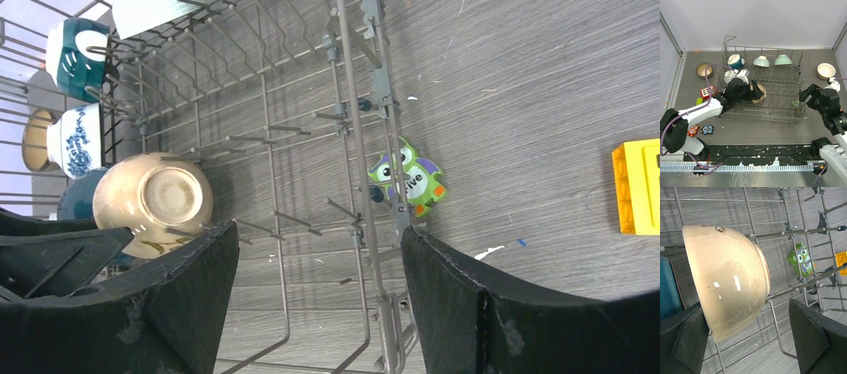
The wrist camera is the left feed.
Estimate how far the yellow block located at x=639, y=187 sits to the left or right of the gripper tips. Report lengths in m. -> 0.213 m to the right
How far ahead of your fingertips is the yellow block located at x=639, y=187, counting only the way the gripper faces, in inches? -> 2.5 in
